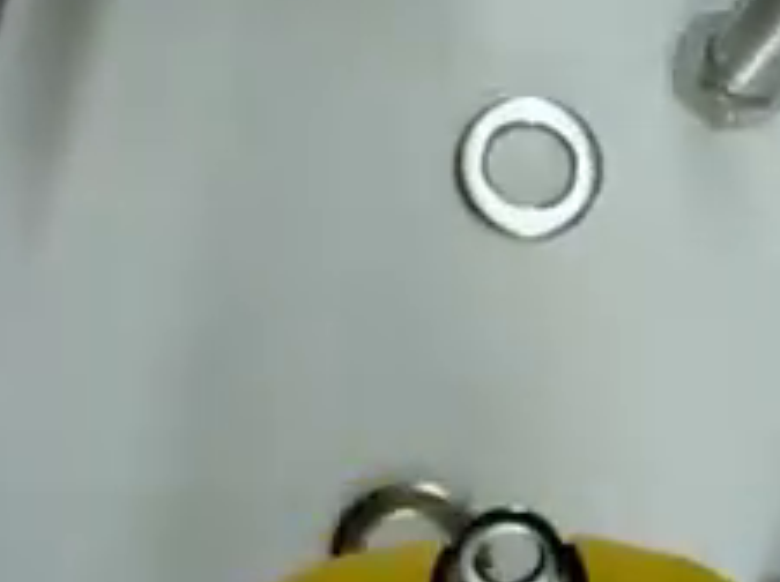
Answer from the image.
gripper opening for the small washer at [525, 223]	0.034m
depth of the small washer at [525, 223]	0.173m
